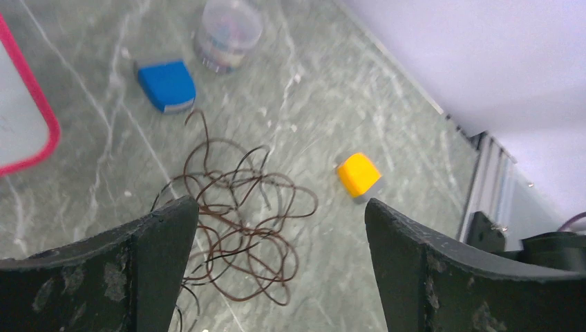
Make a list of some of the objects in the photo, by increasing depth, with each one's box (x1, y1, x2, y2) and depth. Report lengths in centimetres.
white tray with red rim: [0, 15, 60, 176], 18.5 cm
brown tangled string: [151, 109, 318, 317], 27.1 cm
blue block: [135, 59, 196, 114], 27.5 cm
clear plastic cup: [196, 0, 263, 73], 29.4 cm
yellow block: [337, 153, 381, 198], 34.8 cm

